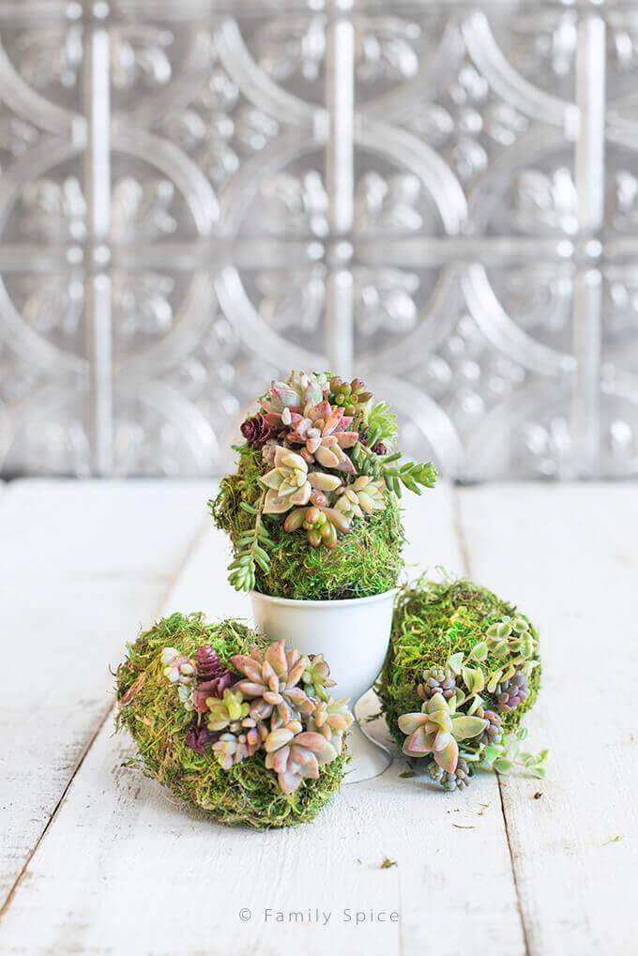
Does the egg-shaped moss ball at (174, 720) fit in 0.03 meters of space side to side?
No
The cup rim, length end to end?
0.054 meters
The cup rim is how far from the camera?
0.554 meters
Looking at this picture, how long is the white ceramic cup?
0.067 meters
